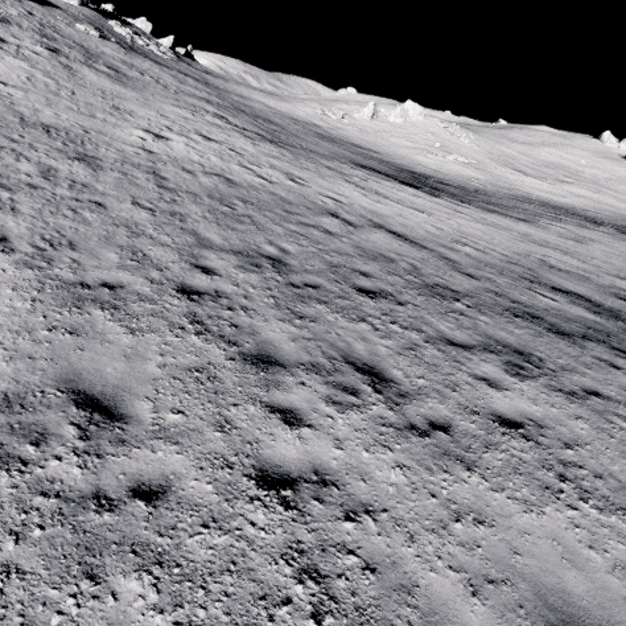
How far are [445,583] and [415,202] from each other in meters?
19.3

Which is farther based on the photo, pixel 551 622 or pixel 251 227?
pixel 251 227

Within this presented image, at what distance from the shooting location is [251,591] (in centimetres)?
386

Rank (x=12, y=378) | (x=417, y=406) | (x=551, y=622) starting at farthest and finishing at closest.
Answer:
(x=417, y=406), (x=12, y=378), (x=551, y=622)

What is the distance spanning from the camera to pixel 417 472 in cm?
560

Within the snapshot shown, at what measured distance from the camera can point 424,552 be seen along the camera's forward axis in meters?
4.67

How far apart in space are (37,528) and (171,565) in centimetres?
121

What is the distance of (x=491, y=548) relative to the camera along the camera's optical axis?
496cm

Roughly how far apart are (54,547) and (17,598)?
408 millimetres

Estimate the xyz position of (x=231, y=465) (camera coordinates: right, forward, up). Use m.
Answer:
(-0.92, 4.87, -1.68)

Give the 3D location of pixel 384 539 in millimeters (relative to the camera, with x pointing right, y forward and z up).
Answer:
(726, 4663, -2307)

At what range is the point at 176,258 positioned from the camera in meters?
8.75

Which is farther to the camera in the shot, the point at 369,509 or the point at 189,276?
the point at 189,276

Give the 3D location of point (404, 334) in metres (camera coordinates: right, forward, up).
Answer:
(1.81, 8.64, -0.39)

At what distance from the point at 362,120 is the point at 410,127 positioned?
21.4ft

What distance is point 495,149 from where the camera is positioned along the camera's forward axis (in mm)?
59326

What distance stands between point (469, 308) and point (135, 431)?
8.48 m

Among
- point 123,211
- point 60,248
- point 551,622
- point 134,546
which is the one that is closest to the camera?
point 134,546

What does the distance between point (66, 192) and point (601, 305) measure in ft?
52.9

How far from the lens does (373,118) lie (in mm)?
56075

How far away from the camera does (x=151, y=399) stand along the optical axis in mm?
5339

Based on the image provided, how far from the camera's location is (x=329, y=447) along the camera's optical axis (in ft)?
18.1

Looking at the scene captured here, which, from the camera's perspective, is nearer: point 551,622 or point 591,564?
point 551,622
